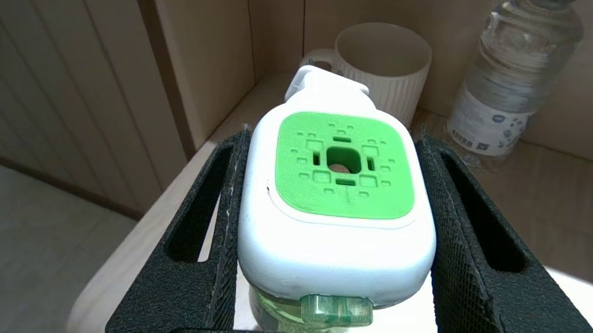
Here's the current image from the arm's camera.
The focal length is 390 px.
Operator: What depth would a depth sensor at the camera report for point <76, 140>?
a: 97.4cm
b: 69.1cm
Robot: a
Operator: I'd like the distance from the camera to point <573, 251>.
a: 9.6cm
b: 54.3cm
c: 17.2cm
d: 30.5cm
Robot: d
Operator: Say the depth of point <27, 174>.
a: 75.8cm
b: 230.1cm
c: 132.0cm
Robot: c
Operator: Distance of point <568, 33> relative to point <573, 251>?
a: 79.0cm
b: 36.7cm
c: 7.9cm
d: 17.0cm
Robot: d
